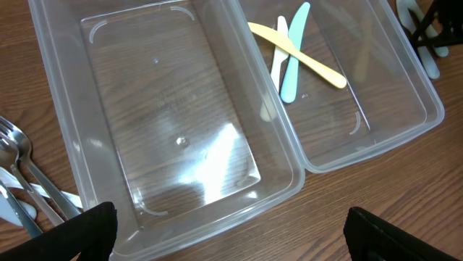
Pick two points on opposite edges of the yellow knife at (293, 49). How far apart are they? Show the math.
Real size ≈ 16.7 cm
Opposite edges: (251, 22), (346, 84)
Apparent size = √((346 - 251)² + (84 - 22)²) = 113 px
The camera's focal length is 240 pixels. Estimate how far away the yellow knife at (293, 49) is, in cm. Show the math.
Depth = focal length · real size / apparent size = 240 · 16.7 / 113 = 35.5 cm
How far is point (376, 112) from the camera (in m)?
0.335
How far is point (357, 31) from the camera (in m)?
0.326
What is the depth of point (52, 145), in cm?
27.9
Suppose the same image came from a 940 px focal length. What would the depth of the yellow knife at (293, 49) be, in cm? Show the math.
Depth = focal length · real size / apparent size = 940 · 16.7 / 113 = 138.9 cm
